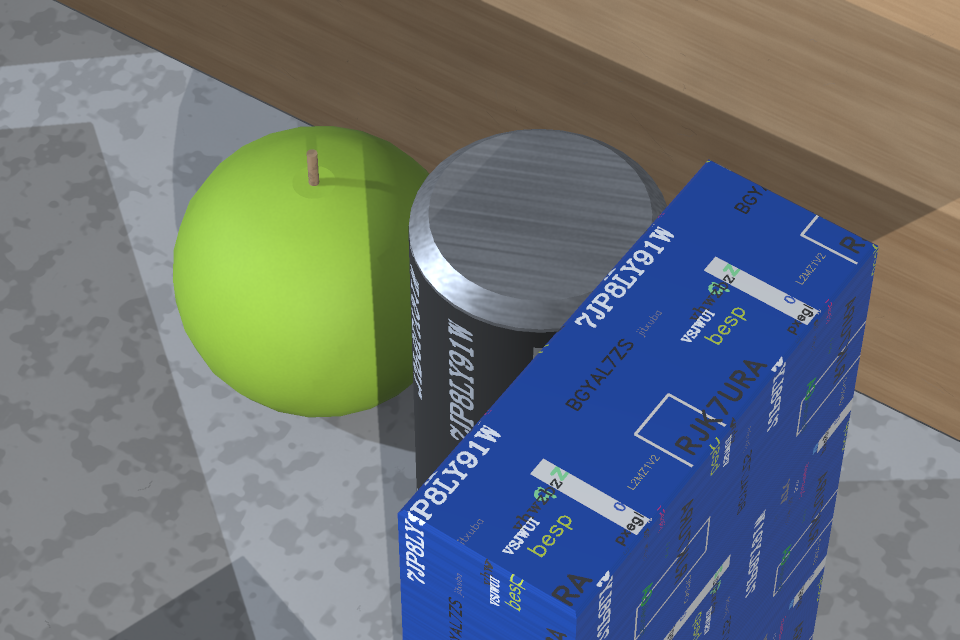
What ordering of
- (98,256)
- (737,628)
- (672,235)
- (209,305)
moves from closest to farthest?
(672,235) → (737,628) → (209,305) → (98,256)

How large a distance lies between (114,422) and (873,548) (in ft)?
0.62

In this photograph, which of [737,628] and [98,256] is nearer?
[737,628]

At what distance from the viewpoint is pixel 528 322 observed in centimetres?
56.3

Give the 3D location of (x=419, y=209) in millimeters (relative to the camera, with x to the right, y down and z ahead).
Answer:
(-12, -22, 580)

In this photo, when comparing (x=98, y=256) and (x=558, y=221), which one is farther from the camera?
(x=98, y=256)

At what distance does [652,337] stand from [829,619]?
0.648 feet

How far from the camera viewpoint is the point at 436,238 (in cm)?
57.2

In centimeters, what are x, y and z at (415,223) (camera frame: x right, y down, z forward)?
(-1.3, -1.9, 57.8)

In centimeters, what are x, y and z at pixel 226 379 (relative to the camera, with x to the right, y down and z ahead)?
(-6.1, 1.4, 68.9)

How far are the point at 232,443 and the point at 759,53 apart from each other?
21.64 inches

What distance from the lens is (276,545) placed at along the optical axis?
68.7 centimetres

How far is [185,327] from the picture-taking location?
690mm

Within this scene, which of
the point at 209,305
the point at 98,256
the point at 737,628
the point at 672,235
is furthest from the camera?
the point at 98,256

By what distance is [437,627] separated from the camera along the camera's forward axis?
493mm

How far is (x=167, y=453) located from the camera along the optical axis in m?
0.70

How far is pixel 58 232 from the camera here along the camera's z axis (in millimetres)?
748

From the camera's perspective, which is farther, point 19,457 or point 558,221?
point 19,457

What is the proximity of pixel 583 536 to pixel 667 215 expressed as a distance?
2.80 inches

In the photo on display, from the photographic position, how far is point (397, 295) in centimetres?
66.9

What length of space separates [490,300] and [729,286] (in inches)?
2.90

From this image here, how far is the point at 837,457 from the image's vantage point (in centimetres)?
55.7

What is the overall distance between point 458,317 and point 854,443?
0.559 feet
